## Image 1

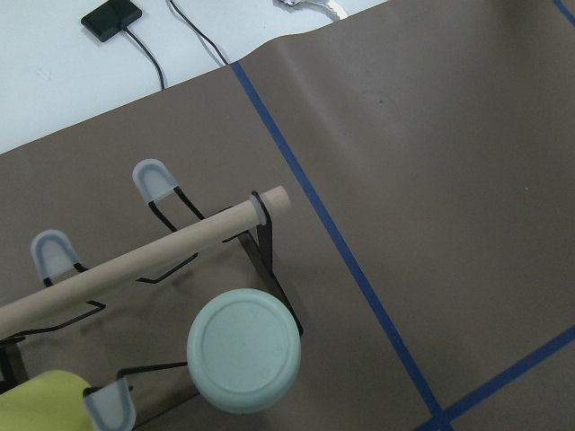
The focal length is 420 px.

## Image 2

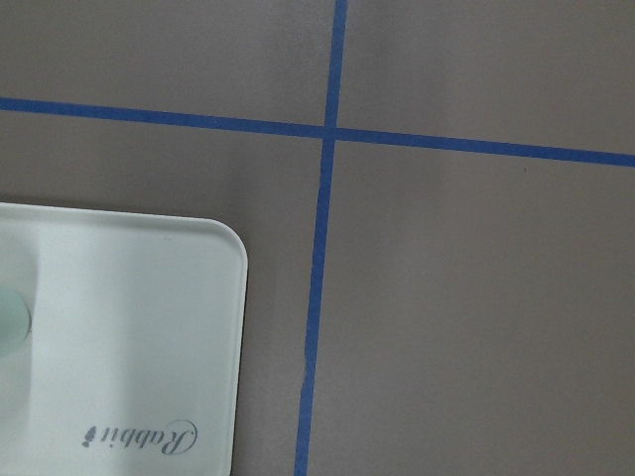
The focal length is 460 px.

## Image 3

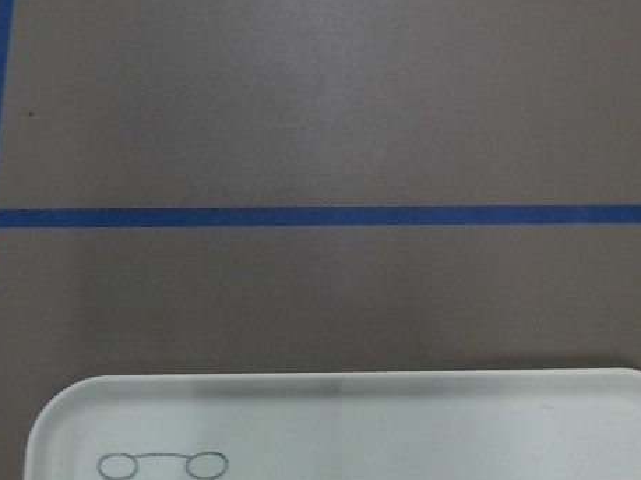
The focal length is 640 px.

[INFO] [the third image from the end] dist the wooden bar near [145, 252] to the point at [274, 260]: 19.5 cm
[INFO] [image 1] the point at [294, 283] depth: 38.2 cm
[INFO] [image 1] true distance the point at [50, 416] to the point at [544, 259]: 42.0 cm
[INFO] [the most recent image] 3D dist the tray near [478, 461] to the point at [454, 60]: 20.8 cm
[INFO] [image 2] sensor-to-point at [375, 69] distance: 37.5 cm
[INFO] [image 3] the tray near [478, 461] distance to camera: 30.3 cm
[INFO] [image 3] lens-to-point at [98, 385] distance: 29.7 cm
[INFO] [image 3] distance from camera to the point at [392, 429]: 30.5 cm
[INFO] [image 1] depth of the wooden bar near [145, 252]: 20.3 cm
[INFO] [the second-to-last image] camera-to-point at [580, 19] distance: 38.2 cm
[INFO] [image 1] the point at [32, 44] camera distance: 57.7 cm
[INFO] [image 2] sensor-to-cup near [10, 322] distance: 35.8 cm
